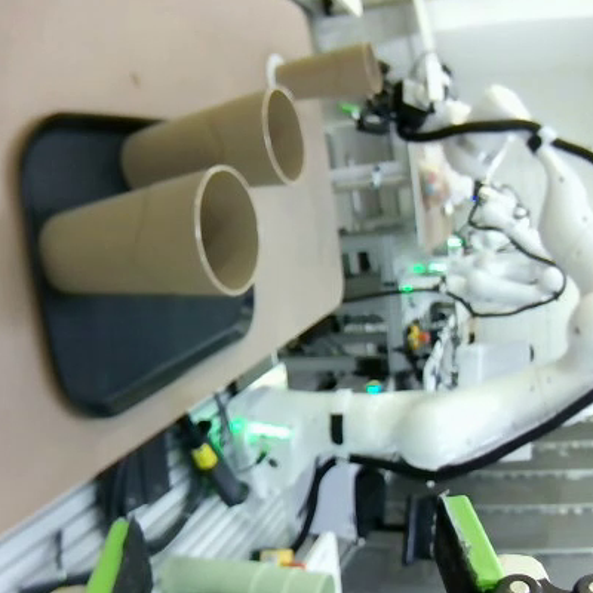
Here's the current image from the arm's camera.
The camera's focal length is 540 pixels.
Question: If someone looks at a mirrored copy of this photo, which side, left or right, should they search for the cup?
Answer: Right

Question: If the gripper is at the image centre, which way, right or left, must it move in the image to get away from the cup?
Answer: Right

